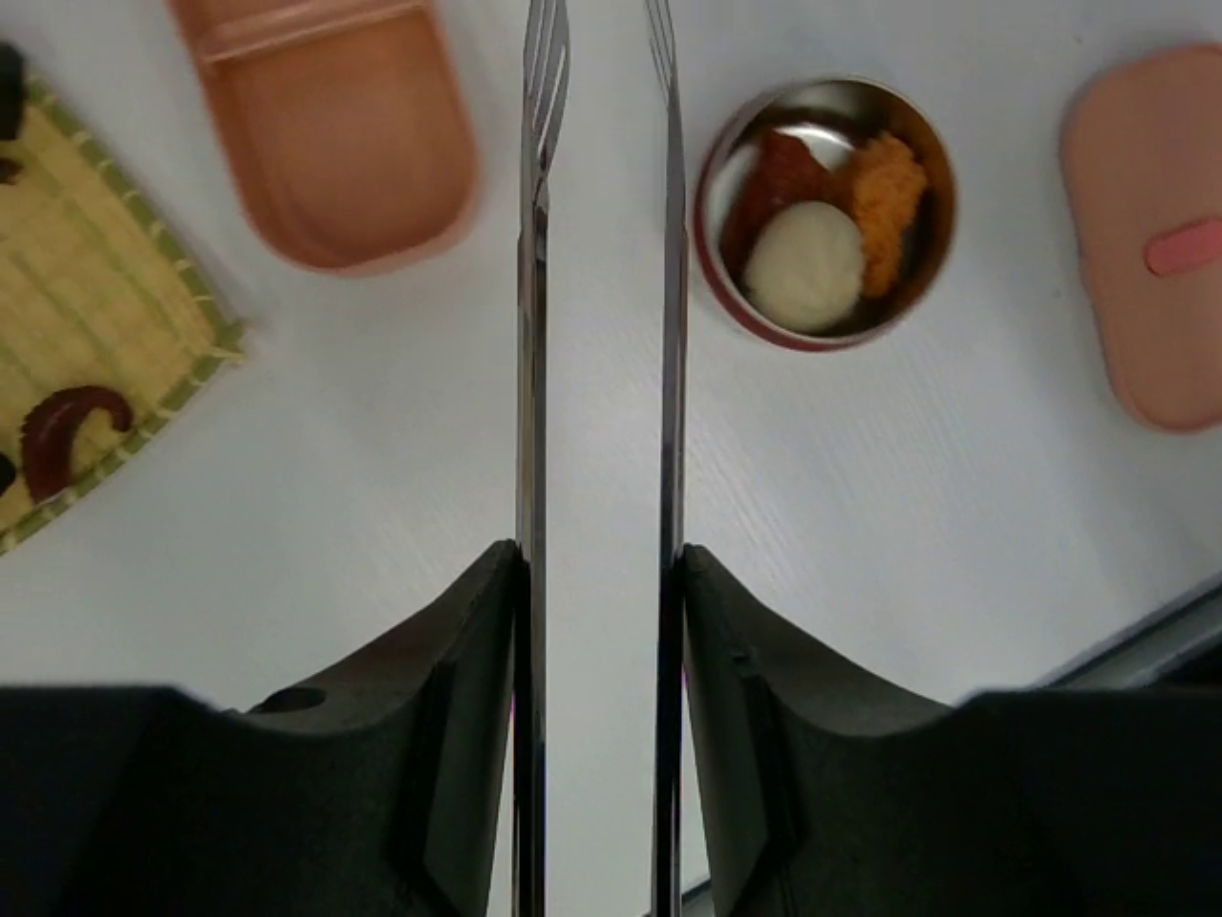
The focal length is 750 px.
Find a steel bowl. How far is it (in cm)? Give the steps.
Pixel: (837, 113)
Endpoints: (694, 213), (955, 213)
Span in pixels = 955 - 694 = 261 px
Real span ≈ 11.6 cm
Distance from the camera = focal length · real span / span in pixels = 750 · 11.6 / 261 = 33.3 cm
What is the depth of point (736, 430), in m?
0.38
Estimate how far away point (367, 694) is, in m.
0.07
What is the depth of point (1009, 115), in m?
0.36
